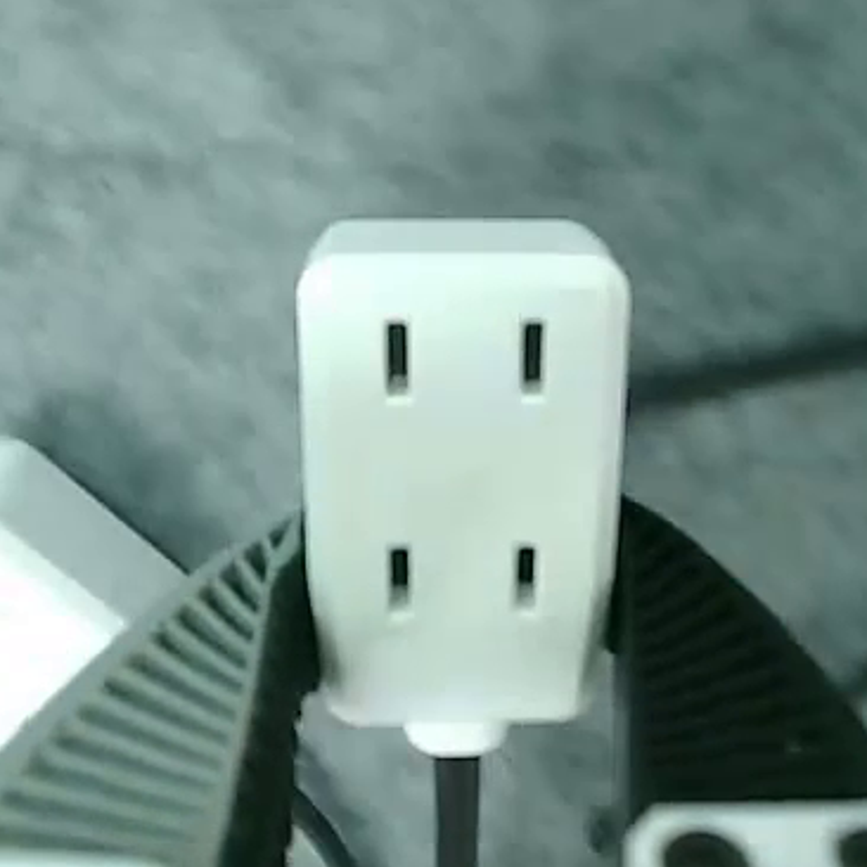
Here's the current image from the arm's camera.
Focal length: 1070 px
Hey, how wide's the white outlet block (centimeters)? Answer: 3.1 centimeters
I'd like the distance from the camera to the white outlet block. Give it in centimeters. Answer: 10.4 centimeters
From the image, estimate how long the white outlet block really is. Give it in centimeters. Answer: 5.8 centimeters
